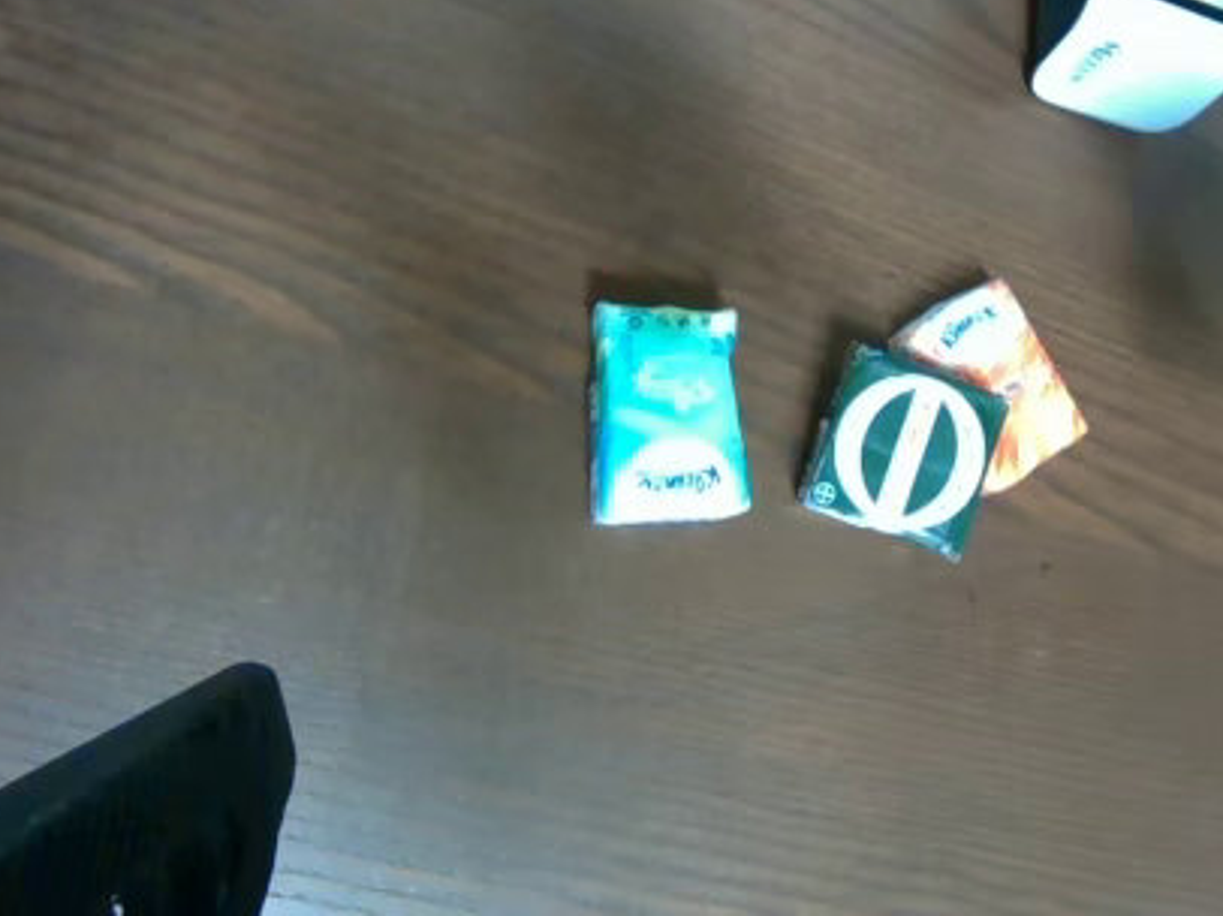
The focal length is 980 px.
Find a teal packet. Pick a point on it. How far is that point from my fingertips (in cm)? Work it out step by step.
Where the fingertips would meet: pixel (746, 721), depth ≈ 9.5 cm
Teal packet: pixel (670, 447), depth ≈ 33.0 cm
Ahead = object depth - fingertip depth = 33.0 - 9.5 = 23.5 cm
Right of the fingertips ≈ -2.8 cm
Down from the fingertips ≈ -0.9 cm
Straight-line distance = √(ahead² + right² + down²) = √(23.5² + (-2.8)² + (-0.9)²) = 23.7 cm
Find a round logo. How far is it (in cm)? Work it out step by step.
Location: (938, 405)
Edge pixels: (887, 382), (934, 525)
Apparent size = √((934 - 887)² + (525 - 382)²) = 151 px
Actual size ≈ 5.5 cm
Distance from the camera = focal length × actual size / apparent size = 980 × 5.5 / 151 = 35.7 cm
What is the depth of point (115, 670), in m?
0.290
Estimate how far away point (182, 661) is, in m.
0.296
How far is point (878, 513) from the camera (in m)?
0.357
